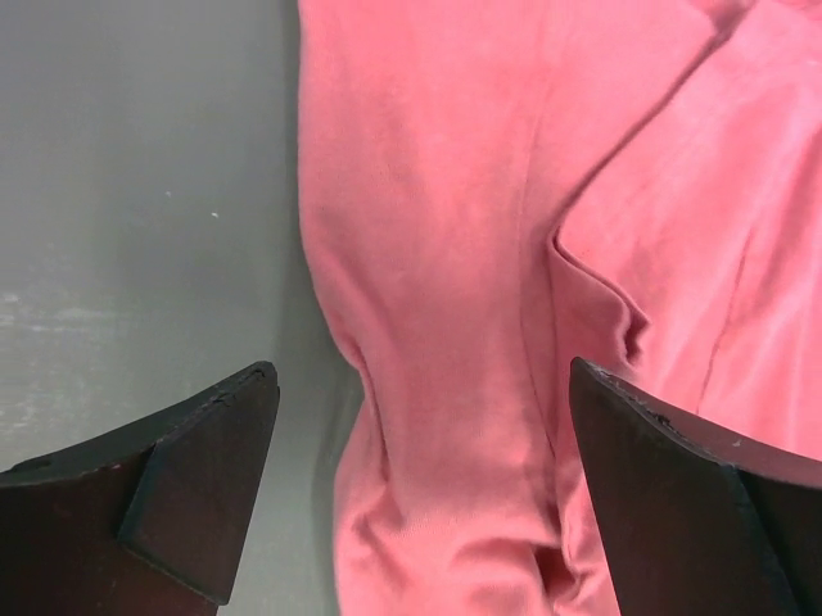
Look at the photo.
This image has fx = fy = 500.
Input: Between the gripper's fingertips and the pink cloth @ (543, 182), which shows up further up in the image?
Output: In the image, the pink cloth @ (543, 182) appears further up.
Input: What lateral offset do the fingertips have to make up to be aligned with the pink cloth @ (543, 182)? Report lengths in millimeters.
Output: Best guess: 43 millimeters right.
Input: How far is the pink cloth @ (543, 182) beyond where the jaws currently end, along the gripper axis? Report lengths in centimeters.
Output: Looks like 6.6 centimeters.
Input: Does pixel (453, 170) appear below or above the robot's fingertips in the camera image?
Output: Pixel (453, 170) appears above the robot's fingertips in the camera image.
